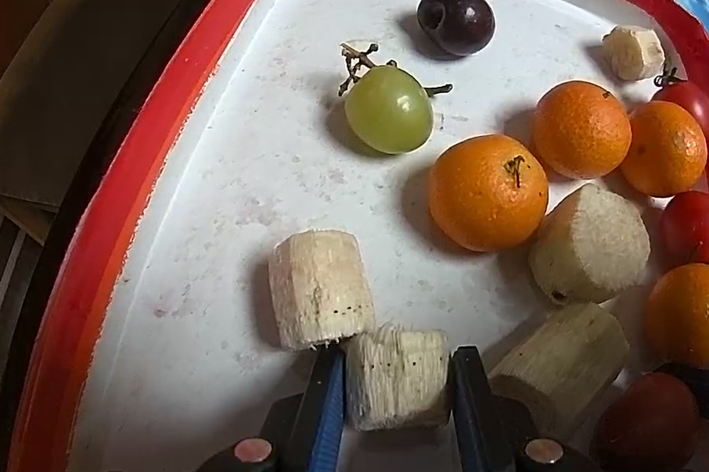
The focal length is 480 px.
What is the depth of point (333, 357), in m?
0.110
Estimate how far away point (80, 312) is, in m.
0.099
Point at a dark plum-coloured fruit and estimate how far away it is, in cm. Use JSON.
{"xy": [454, 18], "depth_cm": 15.5}
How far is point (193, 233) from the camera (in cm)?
13.2
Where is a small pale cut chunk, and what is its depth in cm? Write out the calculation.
Pixel: (396, 387)
Edge pixels: (397, 325), (397, 428)
Apparent span = 428 - 325 = 103 px
Real span ~ 2.4 cm
Distance = focal length * real span / apparent span = 480 * 2.4 / 103 = 11.2 cm
